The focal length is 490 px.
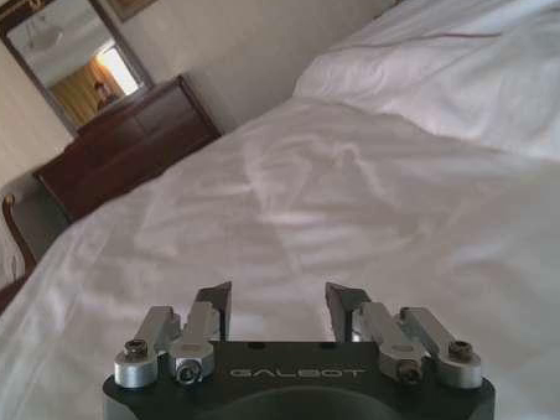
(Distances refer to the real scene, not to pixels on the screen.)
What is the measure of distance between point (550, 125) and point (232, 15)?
324.9 cm

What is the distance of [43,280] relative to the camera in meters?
1.222

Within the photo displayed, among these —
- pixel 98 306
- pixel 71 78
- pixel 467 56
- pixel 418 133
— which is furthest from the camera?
pixel 71 78

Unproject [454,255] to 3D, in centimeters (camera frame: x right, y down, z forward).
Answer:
(14.1, 3.7, 40.1)

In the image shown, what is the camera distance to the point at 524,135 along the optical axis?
0.477 meters

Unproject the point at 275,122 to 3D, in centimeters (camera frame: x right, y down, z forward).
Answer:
(-1.3, -24.6, 134.9)

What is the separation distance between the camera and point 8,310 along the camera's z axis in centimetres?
114.6

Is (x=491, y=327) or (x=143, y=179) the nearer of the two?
(x=491, y=327)

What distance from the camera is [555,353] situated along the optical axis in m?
0.284

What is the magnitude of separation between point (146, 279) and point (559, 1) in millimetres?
690

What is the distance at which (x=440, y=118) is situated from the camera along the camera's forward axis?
0.653 meters

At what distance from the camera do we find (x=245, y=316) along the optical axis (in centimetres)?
53.7

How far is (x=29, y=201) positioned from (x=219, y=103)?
1.459 metres

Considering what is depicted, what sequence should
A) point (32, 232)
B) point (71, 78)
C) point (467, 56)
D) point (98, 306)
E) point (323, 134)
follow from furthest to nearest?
point (71, 78)
point (32, 232)
point (323, 134)
point (98, 306)
point (467, 56)

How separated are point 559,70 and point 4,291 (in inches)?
72.22

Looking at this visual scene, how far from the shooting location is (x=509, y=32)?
581mm

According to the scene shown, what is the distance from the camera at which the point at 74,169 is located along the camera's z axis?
3084 millimetres

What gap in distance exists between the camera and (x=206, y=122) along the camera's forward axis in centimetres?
310.1

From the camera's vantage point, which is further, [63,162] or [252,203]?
[63,162]

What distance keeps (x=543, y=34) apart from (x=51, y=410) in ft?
2.284

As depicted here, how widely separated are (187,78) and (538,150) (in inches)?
127.72

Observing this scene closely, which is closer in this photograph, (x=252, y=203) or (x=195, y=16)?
(x=252, y=203)

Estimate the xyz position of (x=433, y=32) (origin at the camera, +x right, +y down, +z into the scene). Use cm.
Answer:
(26.2, -30.4, 82.8)
